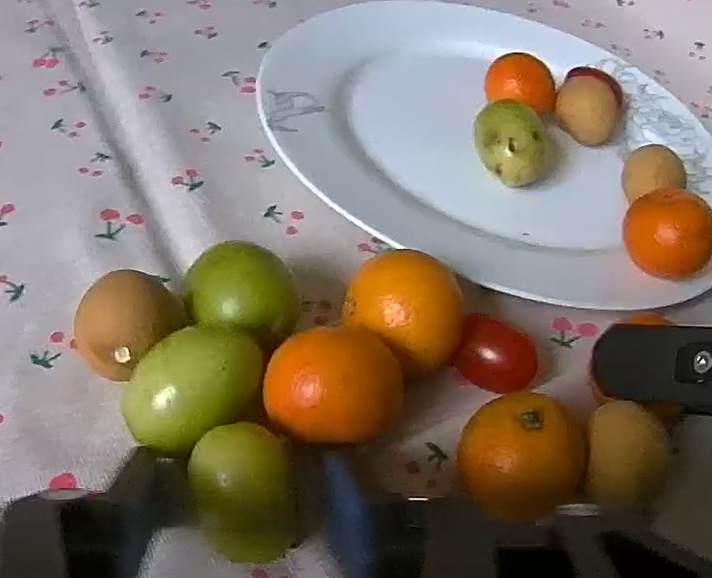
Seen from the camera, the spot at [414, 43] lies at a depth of 32.4 cm.
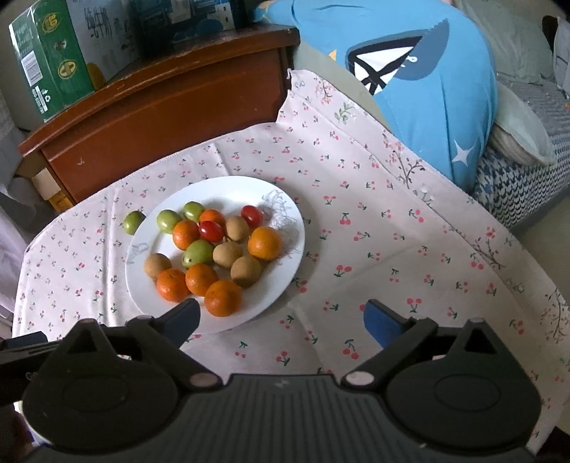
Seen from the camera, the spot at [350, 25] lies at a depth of 20.6 cm.
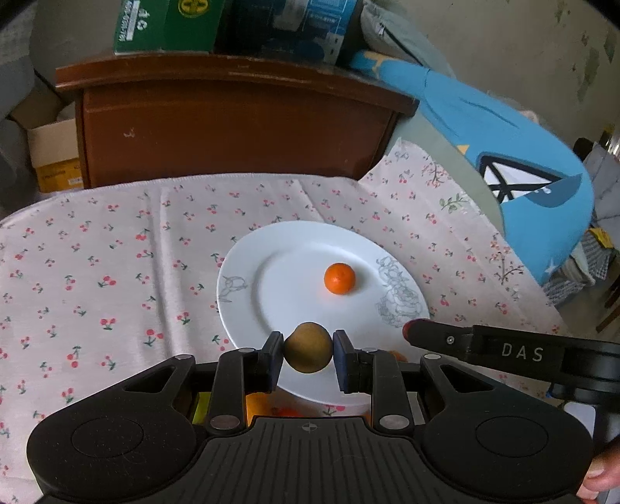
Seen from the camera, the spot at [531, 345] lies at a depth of 8.9 cm.
